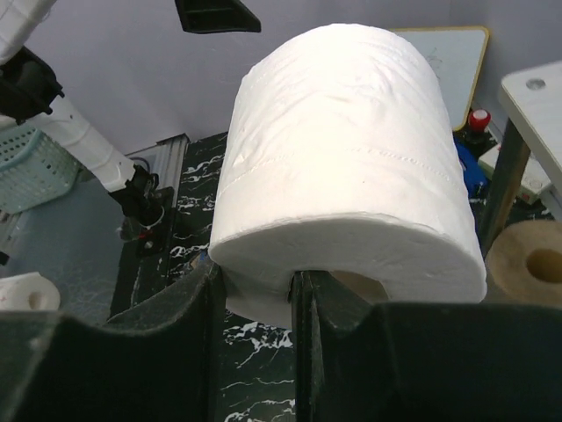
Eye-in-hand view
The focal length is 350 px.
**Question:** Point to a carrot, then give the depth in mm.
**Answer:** I can't see the carrot here.

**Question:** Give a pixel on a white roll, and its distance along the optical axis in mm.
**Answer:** (351, 159), 101mm

